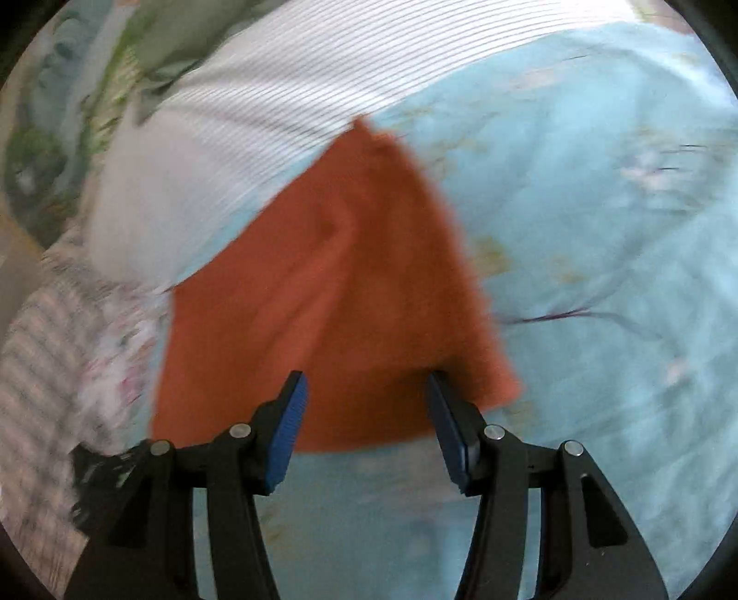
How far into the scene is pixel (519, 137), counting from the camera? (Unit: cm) Approx. 17.7 cm
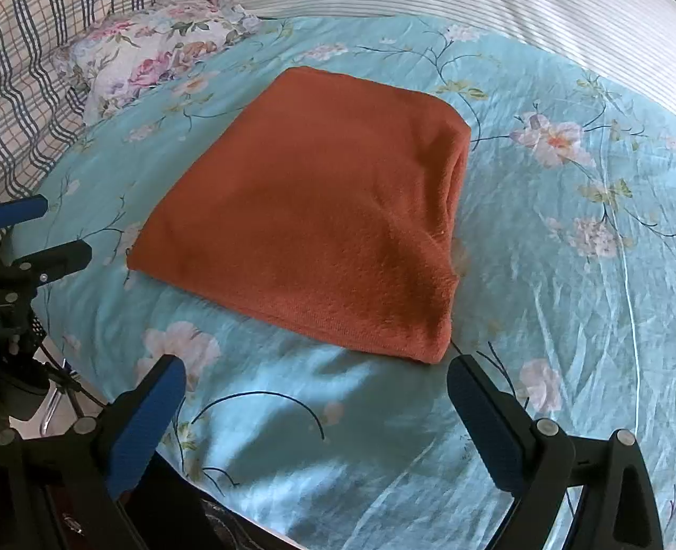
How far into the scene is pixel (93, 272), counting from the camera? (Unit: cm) Approx. 25.6 cm
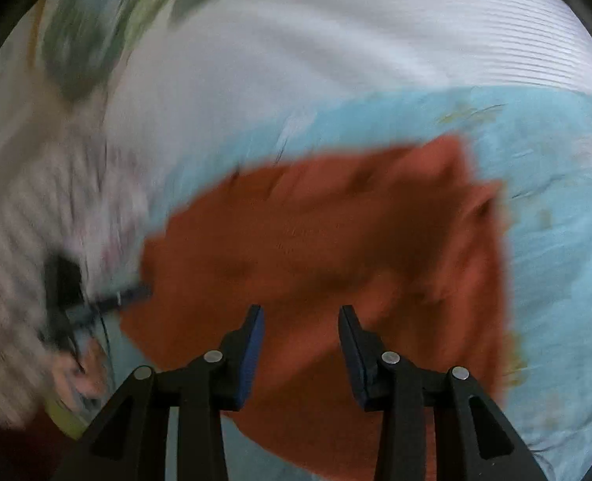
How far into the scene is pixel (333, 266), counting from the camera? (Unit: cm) Approx. 18.6 cm
